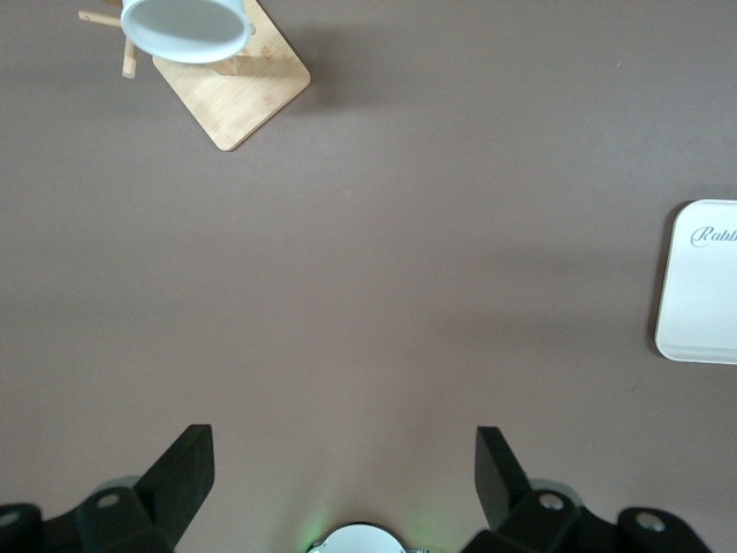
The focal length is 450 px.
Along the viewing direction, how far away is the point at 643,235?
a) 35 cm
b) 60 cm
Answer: b) 60 cm
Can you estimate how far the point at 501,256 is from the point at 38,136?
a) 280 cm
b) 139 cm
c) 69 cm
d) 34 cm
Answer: c) 69 cm
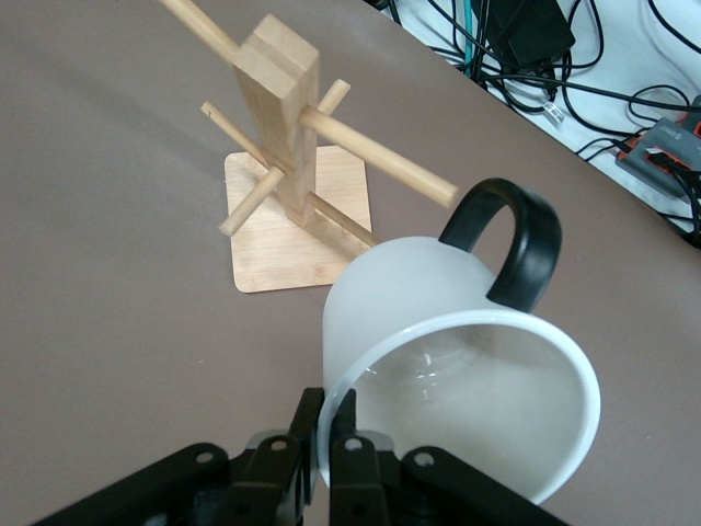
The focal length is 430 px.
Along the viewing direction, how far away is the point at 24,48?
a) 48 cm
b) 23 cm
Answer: a) 48 cm
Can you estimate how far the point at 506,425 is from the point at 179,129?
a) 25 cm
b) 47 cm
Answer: b) 47 cm
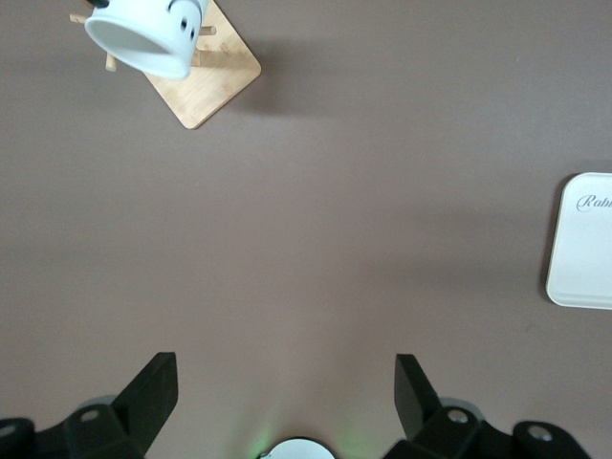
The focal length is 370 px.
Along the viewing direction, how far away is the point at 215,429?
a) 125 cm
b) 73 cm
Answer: b) 73 cm
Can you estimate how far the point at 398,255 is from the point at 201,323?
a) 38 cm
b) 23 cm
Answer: a) 38 cm
